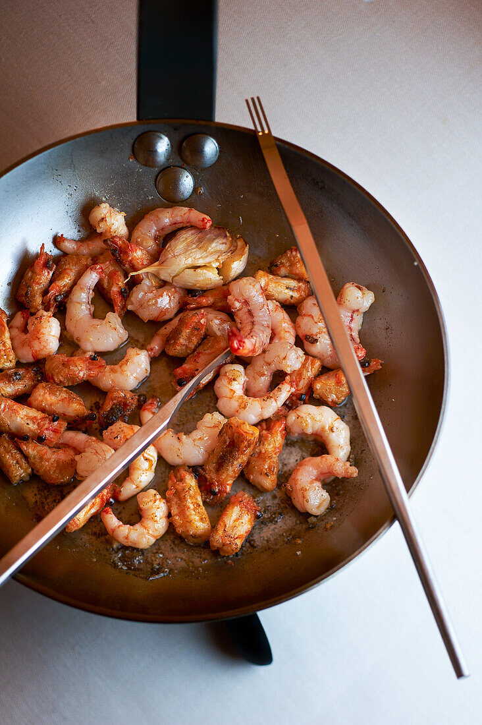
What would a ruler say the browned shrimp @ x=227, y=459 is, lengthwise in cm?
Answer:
Best guess, 4.8 cm.
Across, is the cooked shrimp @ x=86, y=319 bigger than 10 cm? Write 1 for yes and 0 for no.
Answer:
0
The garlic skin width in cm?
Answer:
Best guess: 3.7 cm.
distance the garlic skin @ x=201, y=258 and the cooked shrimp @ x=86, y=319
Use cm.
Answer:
It comes to 7.8 cm.
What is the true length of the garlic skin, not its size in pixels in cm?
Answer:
Maybe 6.5 cm.
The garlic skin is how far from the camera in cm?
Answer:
Approximately 50.8 cm.
